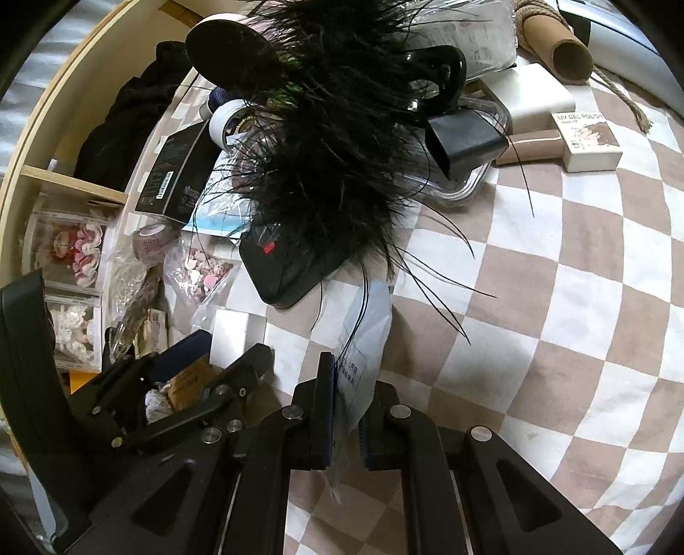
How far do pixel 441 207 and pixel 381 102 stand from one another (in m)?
0.067

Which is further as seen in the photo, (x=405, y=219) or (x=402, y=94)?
(x=405, y=219)

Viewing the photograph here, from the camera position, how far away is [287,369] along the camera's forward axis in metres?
0.156

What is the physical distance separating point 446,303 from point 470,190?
0.188ft

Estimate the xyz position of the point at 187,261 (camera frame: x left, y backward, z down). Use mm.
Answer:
(128, -188, -27)

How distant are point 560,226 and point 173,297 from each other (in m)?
0.306

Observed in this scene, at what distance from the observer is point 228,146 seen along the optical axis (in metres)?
0.152

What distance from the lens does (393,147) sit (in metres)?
0.096

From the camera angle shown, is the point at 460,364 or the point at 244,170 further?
the point at 244,170

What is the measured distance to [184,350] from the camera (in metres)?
0.154

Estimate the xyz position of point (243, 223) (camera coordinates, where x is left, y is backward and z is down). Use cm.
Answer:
(6.9, -16.7, -4.9)

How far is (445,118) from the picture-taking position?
3.27 inches

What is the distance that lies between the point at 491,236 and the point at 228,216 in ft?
0.553

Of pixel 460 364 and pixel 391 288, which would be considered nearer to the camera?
pixel 460 364

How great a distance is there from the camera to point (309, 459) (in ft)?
0.214

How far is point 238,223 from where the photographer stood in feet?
0.555

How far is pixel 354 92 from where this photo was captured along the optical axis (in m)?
0.078
